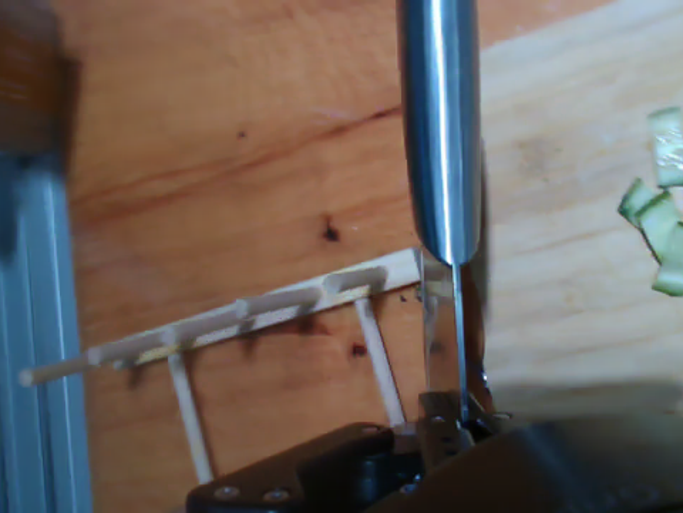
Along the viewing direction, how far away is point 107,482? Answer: 443 mm
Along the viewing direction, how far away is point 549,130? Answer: 341 mm
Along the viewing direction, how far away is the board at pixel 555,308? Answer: 339 mm
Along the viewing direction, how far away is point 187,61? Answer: 424 mm
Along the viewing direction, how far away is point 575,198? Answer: 336 mm
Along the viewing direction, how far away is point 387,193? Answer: 384 mm
